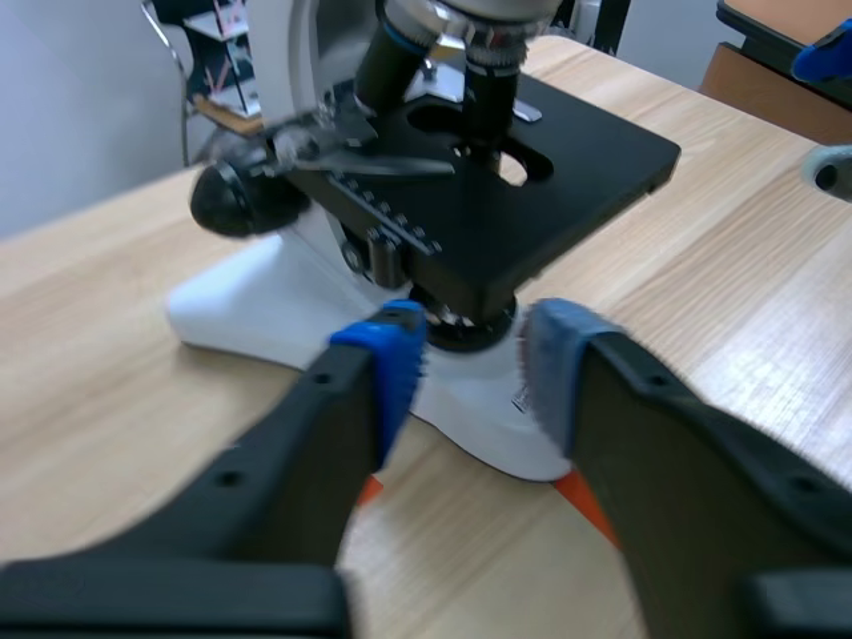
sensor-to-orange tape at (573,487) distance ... 12.7in
